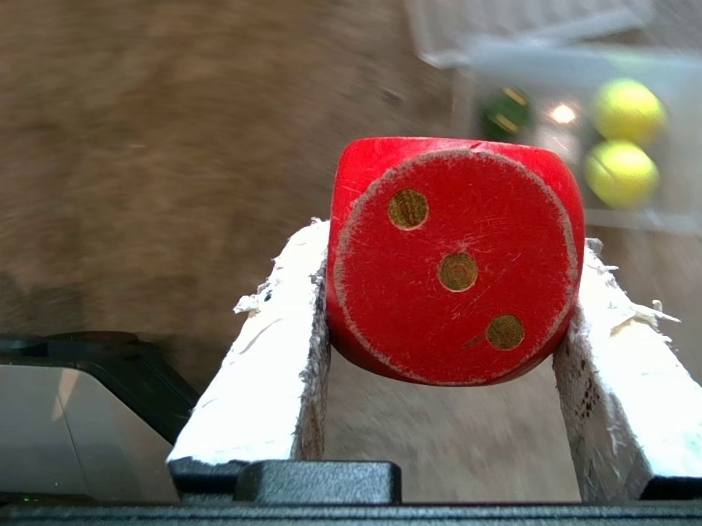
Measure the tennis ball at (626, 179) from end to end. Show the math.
True span ~ 8.4 cm
Edge pixels: (594, 147), (646, 199)
Span in the image = sqrt((646 - 594)**2 + (199 - 147)**2) = 74 px
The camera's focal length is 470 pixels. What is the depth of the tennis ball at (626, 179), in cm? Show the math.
Depth = focal length * true span / span in the image = 470 * 8.4 / 74 = 53.4 cm
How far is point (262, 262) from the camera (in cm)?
56.6
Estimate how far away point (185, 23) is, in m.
0.558
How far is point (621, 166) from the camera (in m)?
0.510
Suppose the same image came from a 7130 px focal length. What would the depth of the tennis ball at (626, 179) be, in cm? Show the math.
Depth = focal length * true span / span in the image = 7130 * 8.4 / 74 = 809.4 cm
